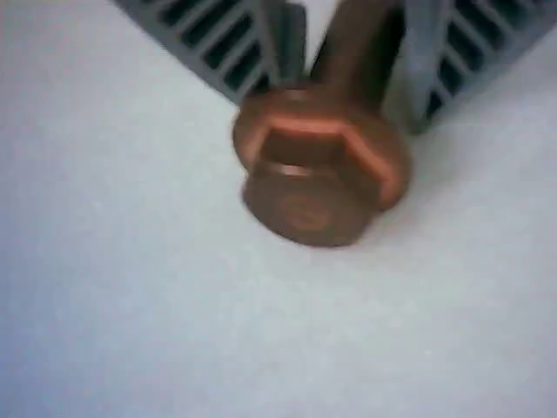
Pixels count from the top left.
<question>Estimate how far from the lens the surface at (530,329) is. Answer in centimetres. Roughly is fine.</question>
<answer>17 cm</answer>
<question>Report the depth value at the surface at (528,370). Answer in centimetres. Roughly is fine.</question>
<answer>17 cm</answer>
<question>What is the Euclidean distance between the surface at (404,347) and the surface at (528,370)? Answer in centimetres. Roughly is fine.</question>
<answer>5 cm</answer>
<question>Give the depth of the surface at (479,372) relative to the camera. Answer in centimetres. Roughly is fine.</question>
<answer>17 cm</answer>
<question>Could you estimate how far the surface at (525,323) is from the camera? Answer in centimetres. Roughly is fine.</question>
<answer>17 cm</answer>
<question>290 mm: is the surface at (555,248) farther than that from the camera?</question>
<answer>no</answer>
